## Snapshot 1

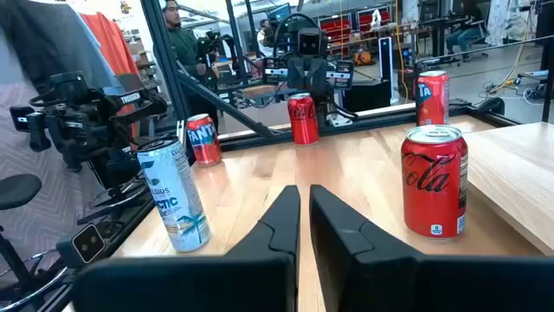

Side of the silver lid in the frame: right.
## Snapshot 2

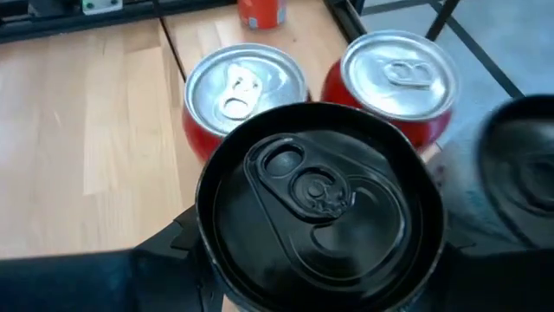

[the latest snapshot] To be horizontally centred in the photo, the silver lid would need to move left.
